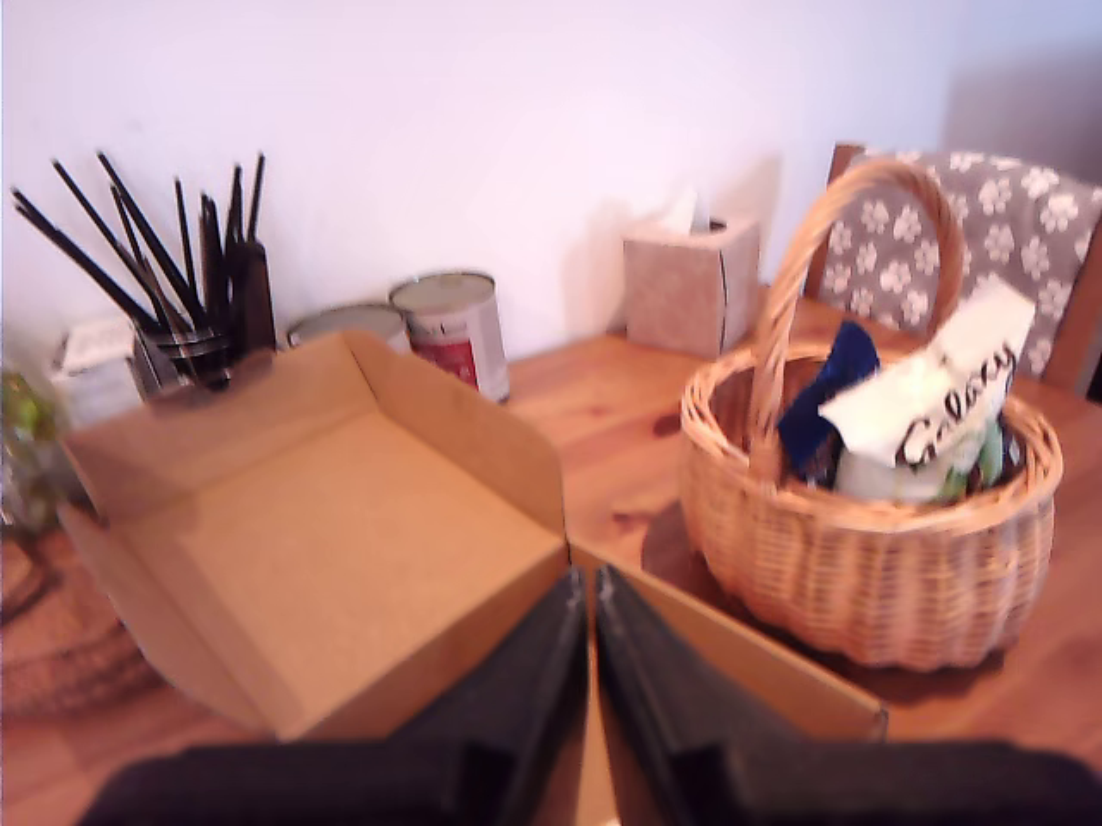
Q1. In the real world, how wide is the tissue box at column 691, row 284?
A1. 5.3 inches

Q2. Kindly provide the distance between the tissue box at column 691, row 284 and the basket handle at column 775, row 322.
A2. 15.5 inches

